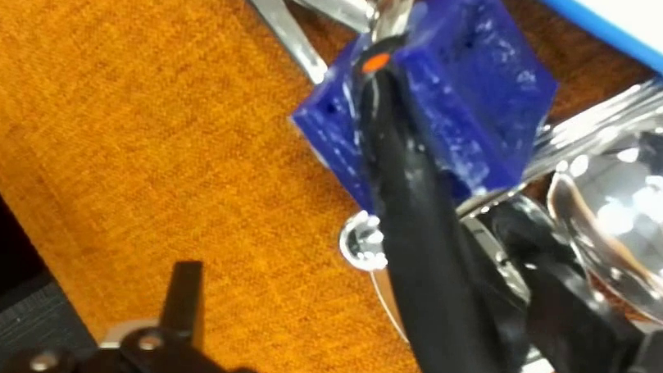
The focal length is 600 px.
distance from the white-and-blue handle located at (619, 3) to pixel (528, 298)? A rough figure will do. Tell me briefly.
They're about 84 millimetres apart.

distance from pixel (541, 325) to pixel (589, 354)? A rough figure will do. Tell me briefly.
They're about 22 millimetres apart.

distance from pixel (345, 228) to pixel (42, 8)? A rough figure will do. Tell me briefly.
They're about 142 millimetres apart.

distance from pixel (256, 17) to pixel (130, 85)? A rough figure will do. Tell me briefly.
They're about 57 millimetres apart.

Ranking pixel (589, 354) and pixel (541, 325) by distance from the camera, which comes out farther? Tell me briefly.
Pixel (541, 325) lies farther out.

Which one is farther, camera-wise: pixel (528, 298) or the white-and-blue handle located at (619, 3)? Tell me briefly.
Pixel (528, 298) is farther.

